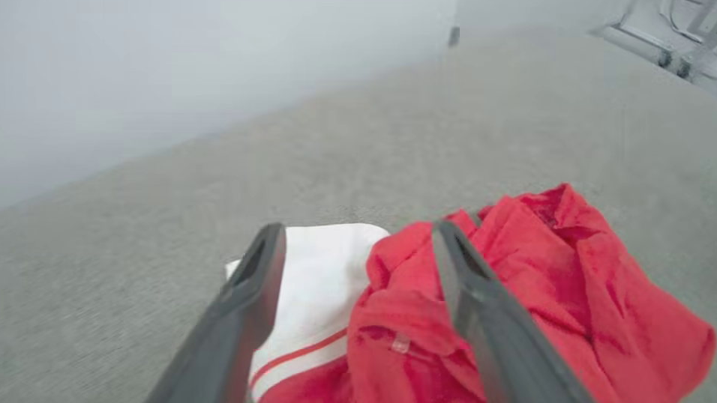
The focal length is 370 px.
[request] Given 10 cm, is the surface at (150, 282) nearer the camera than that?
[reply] no
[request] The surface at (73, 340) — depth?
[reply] Close to 22.6 cm.
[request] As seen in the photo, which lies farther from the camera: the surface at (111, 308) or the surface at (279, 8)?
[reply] The surface at (279, 8) is the farther one.
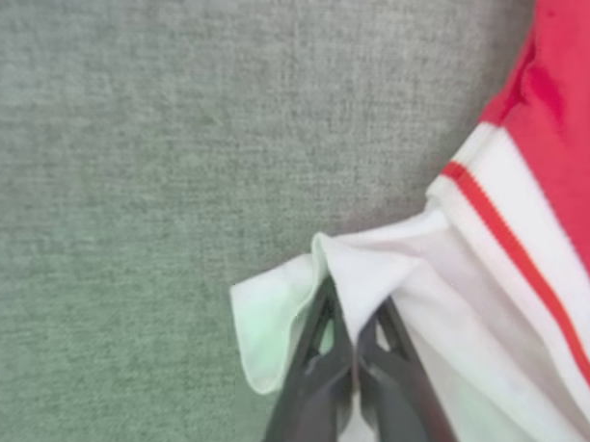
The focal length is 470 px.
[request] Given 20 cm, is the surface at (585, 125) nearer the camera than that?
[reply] yes
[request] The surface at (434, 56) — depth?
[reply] Close to 9.2 cm.
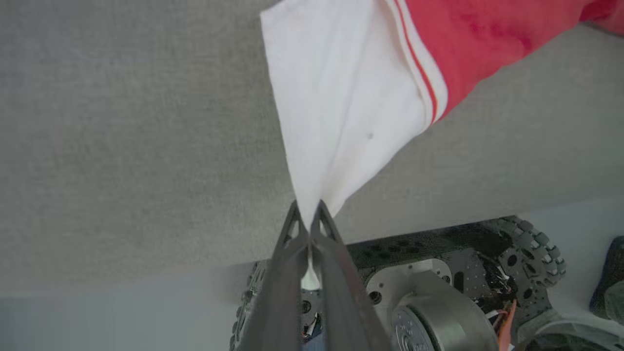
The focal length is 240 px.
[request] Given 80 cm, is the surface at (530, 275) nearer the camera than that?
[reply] yes
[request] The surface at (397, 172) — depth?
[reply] Close to 17.5 cm.
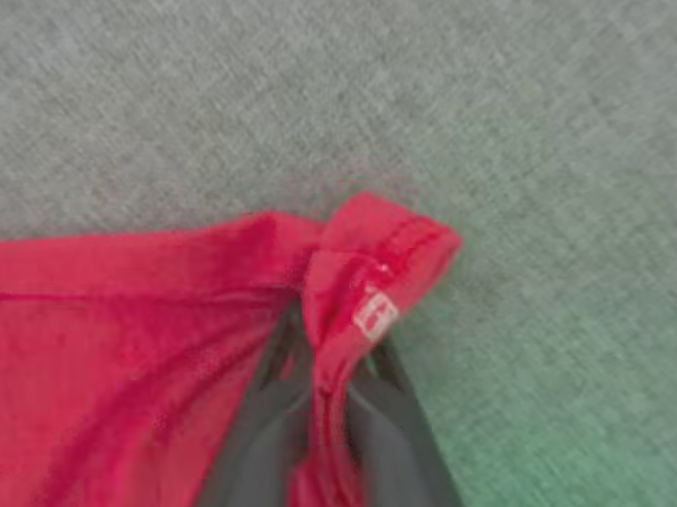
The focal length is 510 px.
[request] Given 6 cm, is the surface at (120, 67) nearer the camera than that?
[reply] no
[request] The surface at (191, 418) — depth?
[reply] Close to 10.3 cm.
